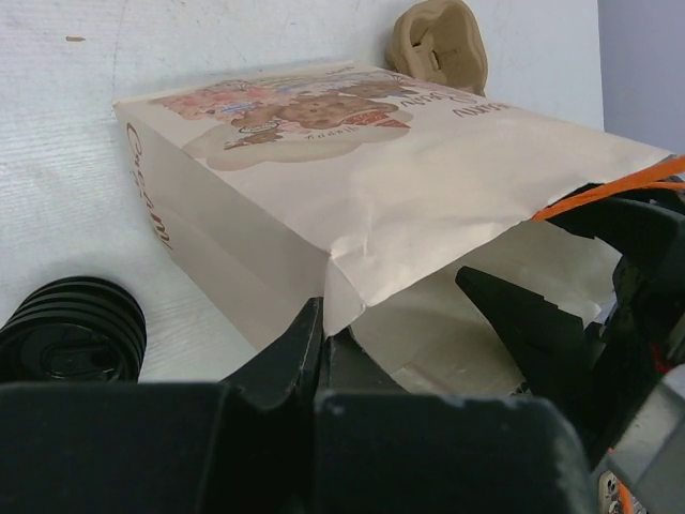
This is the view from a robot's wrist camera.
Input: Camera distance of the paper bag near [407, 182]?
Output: 6.2 inches
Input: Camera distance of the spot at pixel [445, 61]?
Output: 18.0 inches
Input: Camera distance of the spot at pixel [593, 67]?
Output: 25.1 inches
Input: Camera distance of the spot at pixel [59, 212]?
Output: 12.6 inches
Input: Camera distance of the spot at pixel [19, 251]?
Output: 12.2 inches
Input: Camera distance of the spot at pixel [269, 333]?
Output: 7.2 inches
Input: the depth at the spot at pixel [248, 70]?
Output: 15.0 inches
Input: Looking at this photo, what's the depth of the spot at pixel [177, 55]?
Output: 13.8 inches
